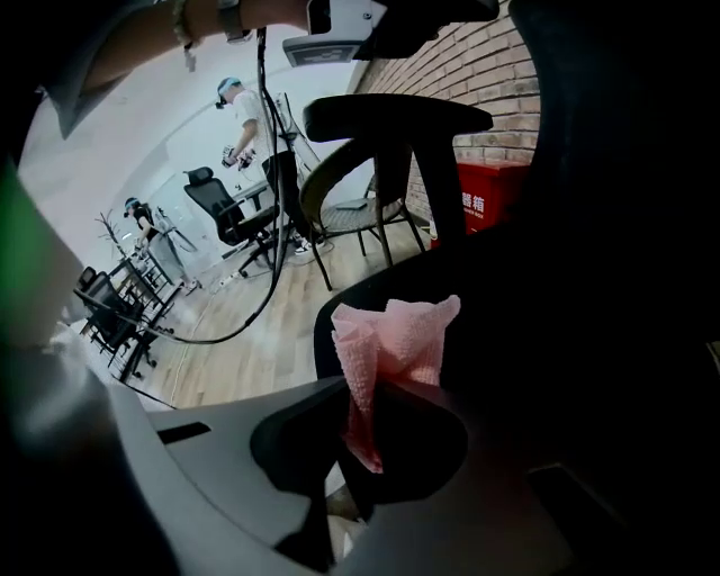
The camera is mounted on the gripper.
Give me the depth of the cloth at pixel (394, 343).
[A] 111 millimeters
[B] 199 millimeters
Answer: [A]
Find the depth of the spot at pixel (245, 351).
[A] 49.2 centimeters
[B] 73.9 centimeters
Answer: [B]
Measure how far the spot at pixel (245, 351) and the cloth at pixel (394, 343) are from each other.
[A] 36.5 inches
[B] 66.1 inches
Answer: [A]
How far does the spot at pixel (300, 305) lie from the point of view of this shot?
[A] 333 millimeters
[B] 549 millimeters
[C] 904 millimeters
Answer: [C]
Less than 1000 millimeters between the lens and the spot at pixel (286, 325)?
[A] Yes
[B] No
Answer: [A]
